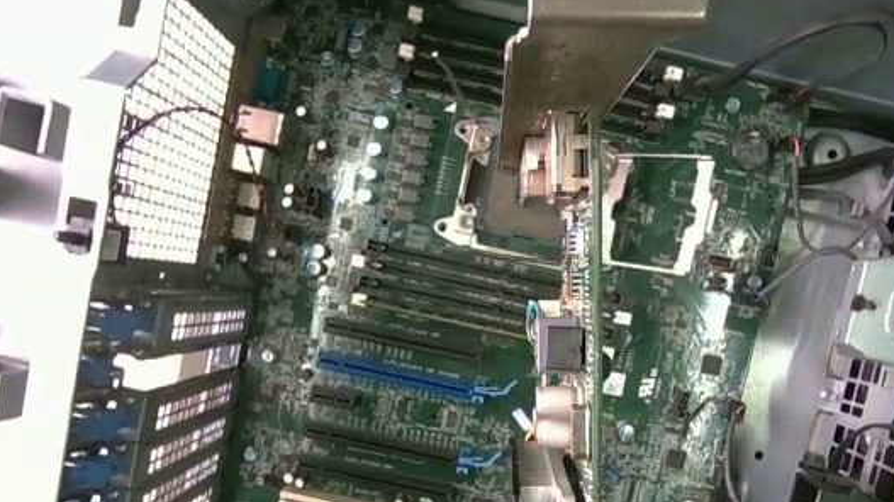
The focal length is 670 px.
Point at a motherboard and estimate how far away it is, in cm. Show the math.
Position in the image: (402, 260)
Edges: (230, 260), (750, 349)
Size in the image = √((750 − 230)² + (349 − 260)²) = 528 px
Physical size ≈ 30.0 cm
Depth = focal length × physical size ÷ size in the image = 670 × 30.0 ÷ 528 = 38.1 cm
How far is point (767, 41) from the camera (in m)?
0.332
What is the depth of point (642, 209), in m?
0.381
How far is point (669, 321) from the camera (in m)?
0.385
